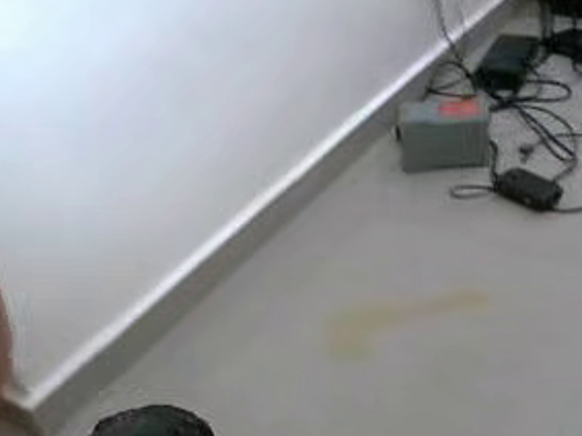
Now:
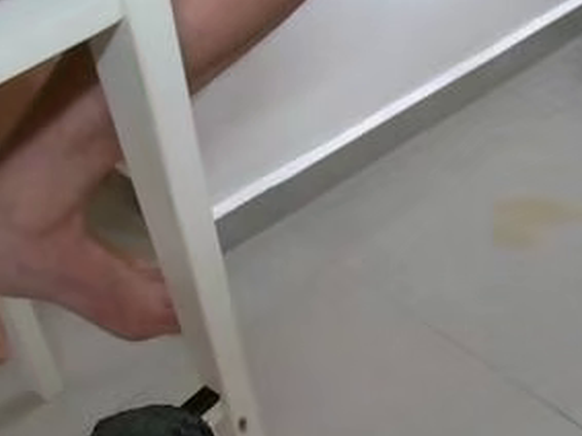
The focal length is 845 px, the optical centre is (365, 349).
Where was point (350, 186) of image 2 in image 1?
[179, 331]
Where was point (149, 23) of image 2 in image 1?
out of view
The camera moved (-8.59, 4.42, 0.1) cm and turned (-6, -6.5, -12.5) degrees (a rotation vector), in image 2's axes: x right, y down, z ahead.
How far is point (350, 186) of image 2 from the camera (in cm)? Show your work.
In image 1: (179, 331)
Lens distortion: small
With the camera's turn undone = (179, 331) rotated by (6, 6.5, 12.5) degrees = (293, 214)
Parallax in x = 293 - 350 = -57 px
Pixels from centre = 293 - 365 = -72 px
Depth = (focal length * move right - pixels from centre * move ahead) / parallax = (845 * (-8.59) - (-72) * 0.1) / (-57) = (-7258.55 - (-7.2)) / (-57) = -7251.35 / (-57) = 127.2 cm
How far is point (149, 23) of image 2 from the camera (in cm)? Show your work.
In image 1: out of view, so can't triangulate
Depth ~ 46.0 cm
